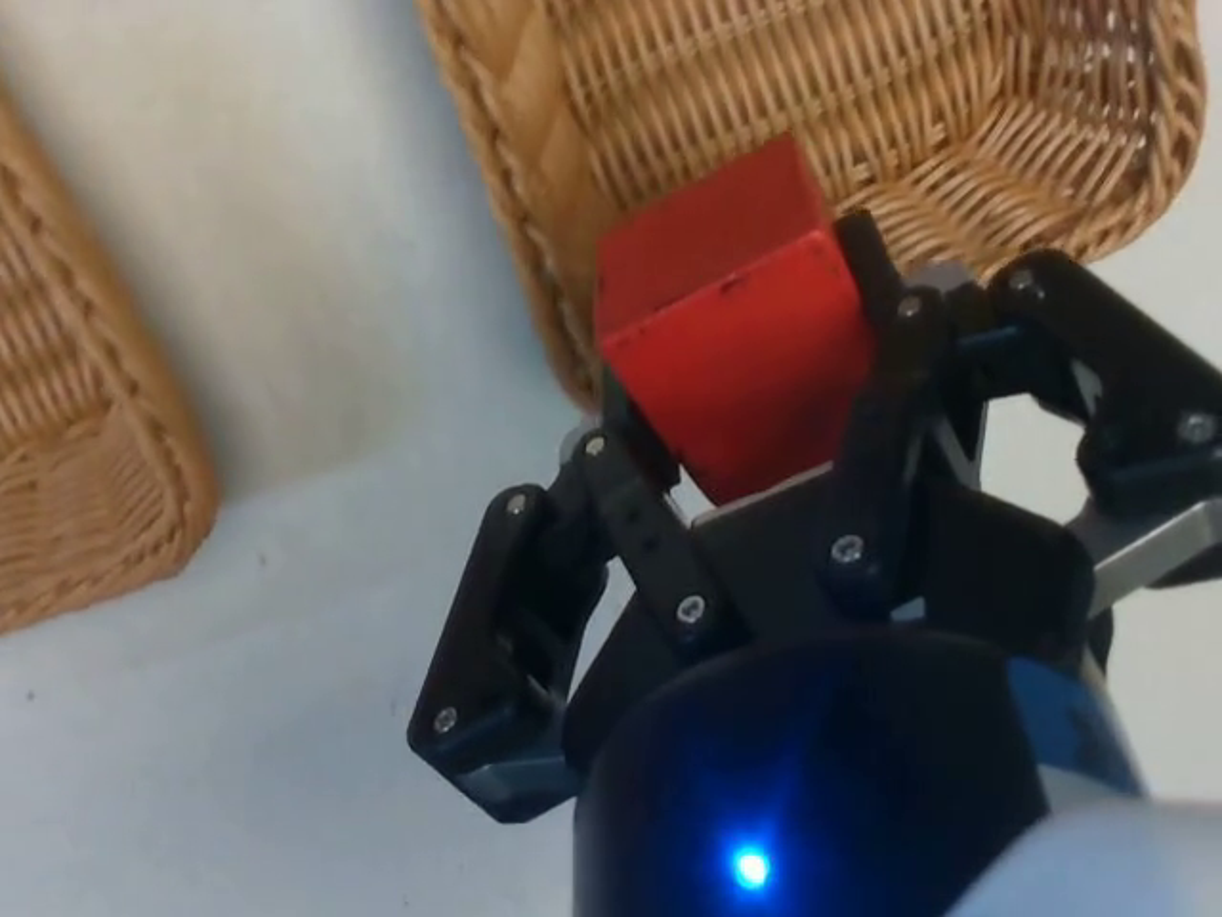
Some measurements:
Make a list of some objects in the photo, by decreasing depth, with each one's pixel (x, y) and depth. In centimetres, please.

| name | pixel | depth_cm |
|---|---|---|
| brown wicker basket | [107, 488] | 37.5 |
| brown wicker basket | [980, 132] | 36.5 |

